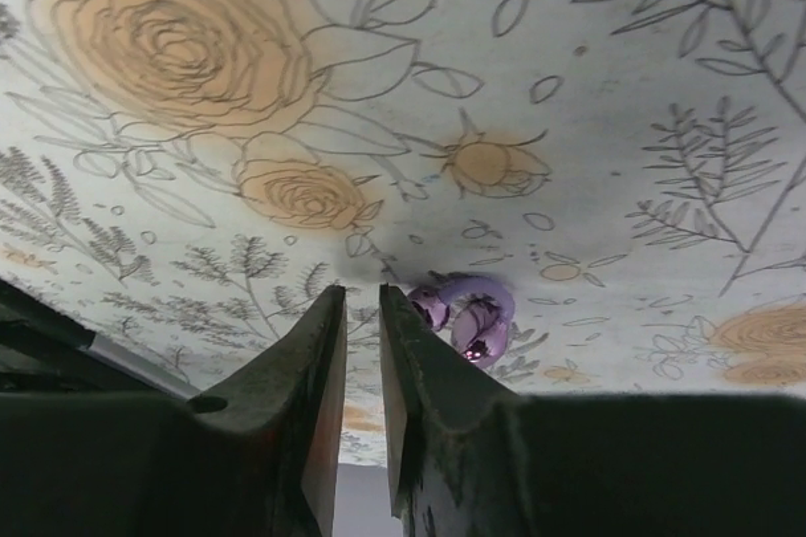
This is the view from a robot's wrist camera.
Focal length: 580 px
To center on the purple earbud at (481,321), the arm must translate right.
